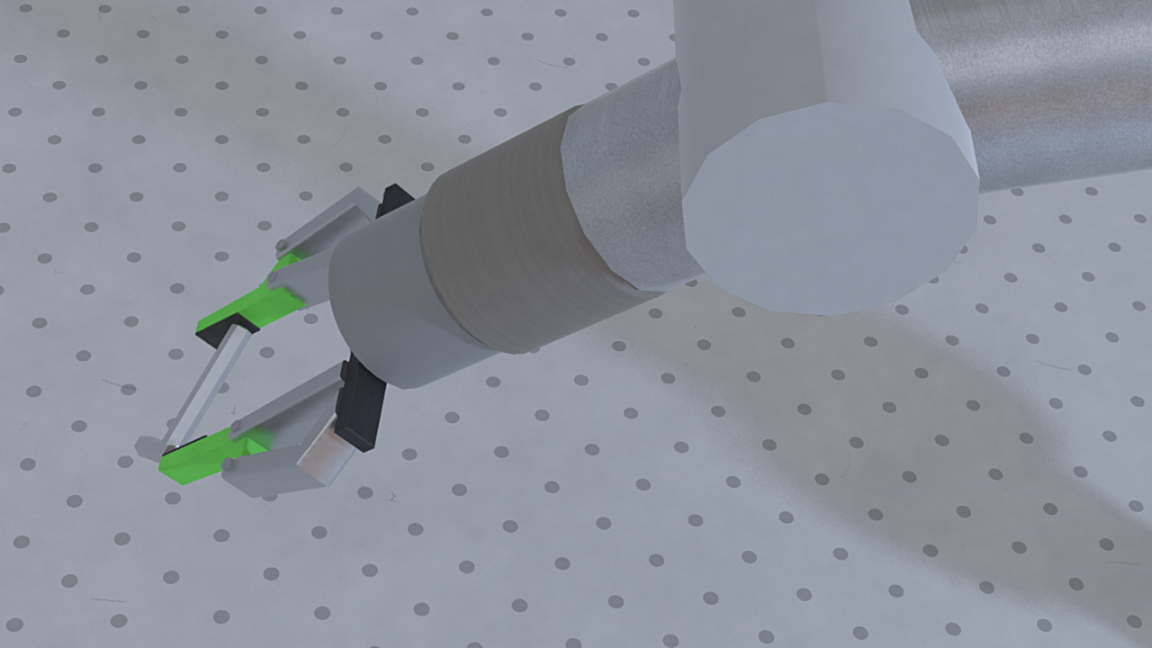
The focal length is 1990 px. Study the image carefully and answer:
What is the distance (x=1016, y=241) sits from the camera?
3.592 feet

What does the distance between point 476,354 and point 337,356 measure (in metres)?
0.363

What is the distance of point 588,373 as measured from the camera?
99.6 centimetres

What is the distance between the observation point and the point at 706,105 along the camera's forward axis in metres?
0.535

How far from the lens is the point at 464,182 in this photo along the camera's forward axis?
0.610 meters

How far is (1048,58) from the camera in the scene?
538 mm

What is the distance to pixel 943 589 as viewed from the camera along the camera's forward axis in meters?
0.930

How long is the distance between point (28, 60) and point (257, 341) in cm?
24.6

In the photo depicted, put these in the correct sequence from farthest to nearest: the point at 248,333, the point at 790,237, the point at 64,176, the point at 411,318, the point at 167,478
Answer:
the point at 64,176 > the point at 167,478 > the point at 248,333 > the point at 411,318 > the point at 790,237

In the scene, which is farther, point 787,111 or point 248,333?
point 248,333

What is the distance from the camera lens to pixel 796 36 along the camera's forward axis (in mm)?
529

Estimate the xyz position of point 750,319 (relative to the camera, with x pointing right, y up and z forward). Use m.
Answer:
(0.091, 0.003, 1.034)

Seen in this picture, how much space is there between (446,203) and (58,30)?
59.1cm

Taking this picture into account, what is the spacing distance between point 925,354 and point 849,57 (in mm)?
527

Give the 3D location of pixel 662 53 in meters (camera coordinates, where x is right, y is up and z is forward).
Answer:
(0.051, 0.159, 1.171)

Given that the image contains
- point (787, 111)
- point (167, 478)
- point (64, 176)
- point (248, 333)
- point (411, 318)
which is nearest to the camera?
point (787, 111)

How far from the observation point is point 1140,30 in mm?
540

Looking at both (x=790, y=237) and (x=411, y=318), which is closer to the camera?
(x=790, y=237)

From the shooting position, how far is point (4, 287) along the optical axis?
994 millimetres

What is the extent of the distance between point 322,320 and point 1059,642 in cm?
39.0

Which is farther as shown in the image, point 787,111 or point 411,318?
point 411,318

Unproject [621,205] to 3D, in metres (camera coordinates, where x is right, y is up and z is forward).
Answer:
(0.013, 0.034, 0.572)
